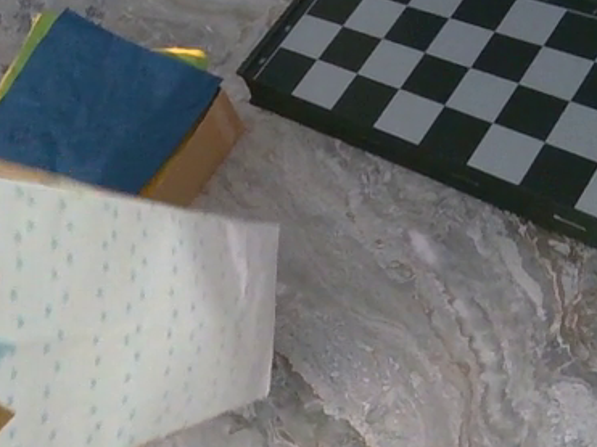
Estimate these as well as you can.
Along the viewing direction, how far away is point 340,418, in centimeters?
43.4 cm
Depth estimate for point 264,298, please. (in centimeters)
38.6 cm
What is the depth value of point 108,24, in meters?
0.695 m
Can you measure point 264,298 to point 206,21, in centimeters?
38.1 cm
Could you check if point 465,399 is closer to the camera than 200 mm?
no
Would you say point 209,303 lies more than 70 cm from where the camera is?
no
